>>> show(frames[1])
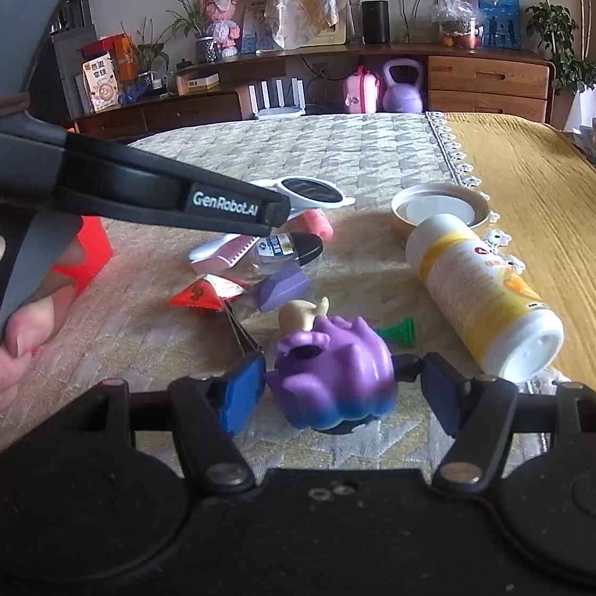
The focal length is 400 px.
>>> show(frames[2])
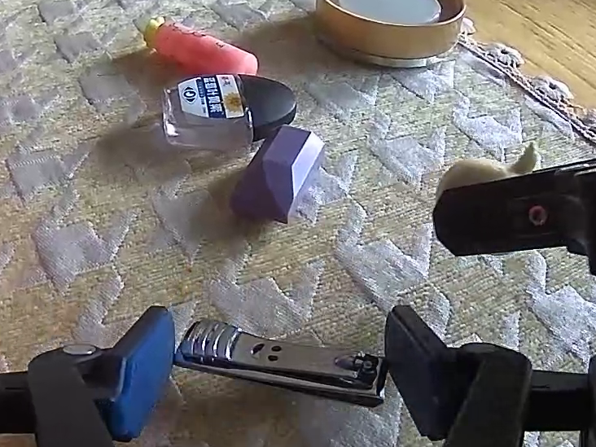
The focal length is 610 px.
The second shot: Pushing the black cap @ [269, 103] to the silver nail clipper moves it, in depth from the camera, closer
